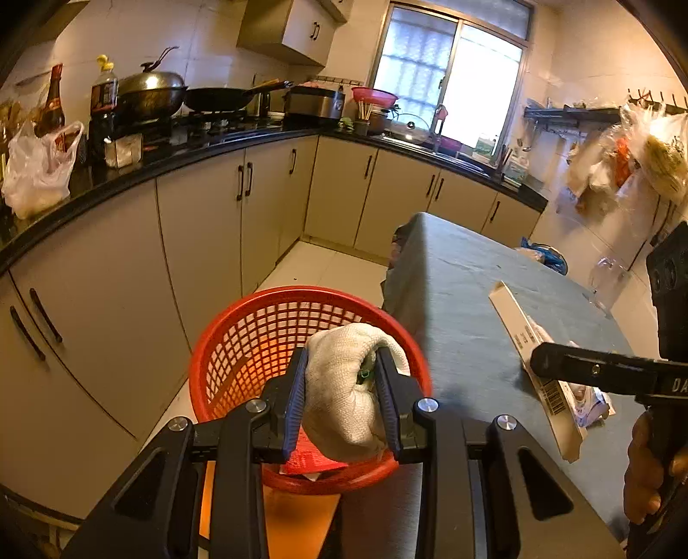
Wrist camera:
distance camera to the grey-blue cloth at pixel [465, 301] = 13.6 in
pixel [388, 237] observed depth = 64.2 in
which farther the balled-up white cloth at pixel [344, 400] vs pixel [480, 166] = pixel [480, 166]
3D dist pixel [388, 237] to the balled-up white cloth at pixel [344, 400] = 63.3 in
pixel [244, 216] distance from the grey-blue cloth at pixel [465, 301] = 33.5 in
pixel [165, 192] depth estimate = 19.7 in
pixel [489, 304]/pixel [338, 286] farther from lens = pixel [338, 286]
